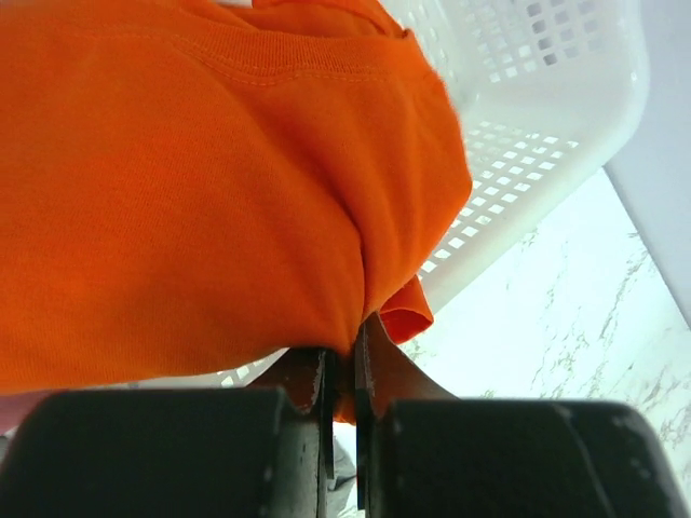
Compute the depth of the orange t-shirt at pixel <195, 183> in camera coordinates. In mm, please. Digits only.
97

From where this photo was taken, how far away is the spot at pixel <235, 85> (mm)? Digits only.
102

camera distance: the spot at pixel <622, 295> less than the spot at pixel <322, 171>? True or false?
false

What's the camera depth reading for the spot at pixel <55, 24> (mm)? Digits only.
96

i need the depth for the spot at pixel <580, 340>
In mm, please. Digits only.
434

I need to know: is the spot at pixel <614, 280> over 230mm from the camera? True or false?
true

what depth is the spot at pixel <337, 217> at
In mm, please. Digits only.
107

